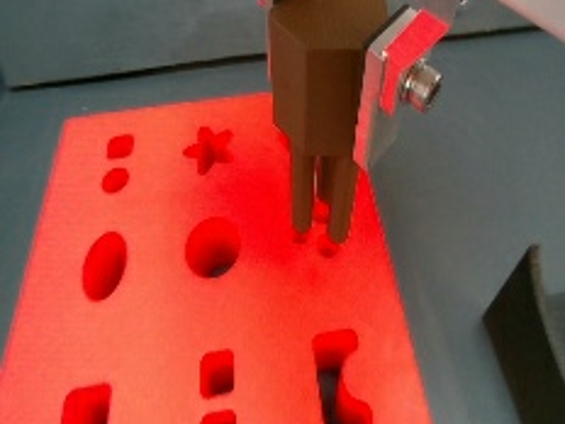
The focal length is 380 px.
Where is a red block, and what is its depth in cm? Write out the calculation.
Location: (210, 305)
Edges: (23, 289), (395, 289)
Apparent size = 395 - 23 = 372 px
Actual size ≈ 22.8 cm
Depth = focal length * actual size / apparent size = 380 * 22.8 / 372 = 23.3 cm
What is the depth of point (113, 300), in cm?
22.9
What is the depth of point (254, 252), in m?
0.25
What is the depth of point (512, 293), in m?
0.24
